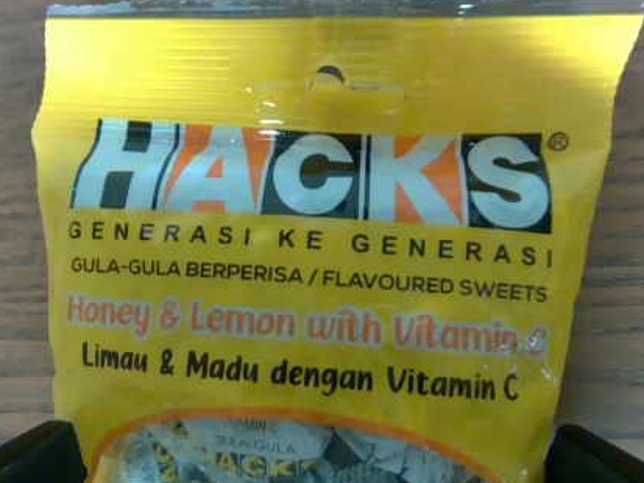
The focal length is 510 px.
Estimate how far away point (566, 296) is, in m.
0.090
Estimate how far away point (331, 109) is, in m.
0.094
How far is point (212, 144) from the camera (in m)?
0.094
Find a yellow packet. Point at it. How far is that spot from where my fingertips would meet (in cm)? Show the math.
Where the fingertips would meet: at (302, 451), depth ≈ 9.5 cm
Yellow packet: at (323, 155), depth ≈ 9.3 cm
Ahead = object depth - fingertip depth = 9.3 - 9.5 = -0.2 cm
Right of the fingertips ≈ 0.4 cm
Down from the fingertips ≈ -5.5 cm
Straight-line distance = √(ahead² + right² + down²) = √((-0.2)² + 0.4² + (-5.5)²) = 5.5 cm
